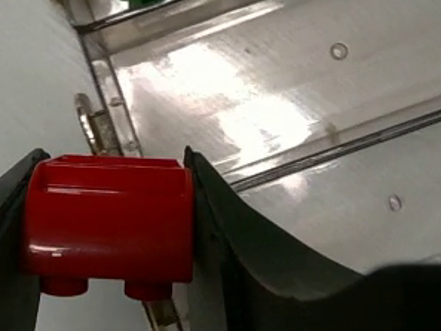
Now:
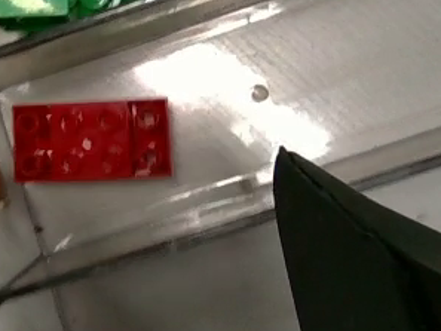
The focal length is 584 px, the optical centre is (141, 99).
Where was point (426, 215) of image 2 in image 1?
out of view
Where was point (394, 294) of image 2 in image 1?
on the gripper
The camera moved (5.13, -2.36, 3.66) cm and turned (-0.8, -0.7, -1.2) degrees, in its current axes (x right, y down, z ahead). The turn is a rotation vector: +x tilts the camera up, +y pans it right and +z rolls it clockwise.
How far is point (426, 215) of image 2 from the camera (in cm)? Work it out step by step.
Same point in image 1: out of view, so can't triangulate
Depth by eye ~ 24.0 cm
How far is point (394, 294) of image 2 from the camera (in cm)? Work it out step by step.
Same point in image 1: it moves with the camera, so can't triangulate
Depth by eye ~ 8.0 cm
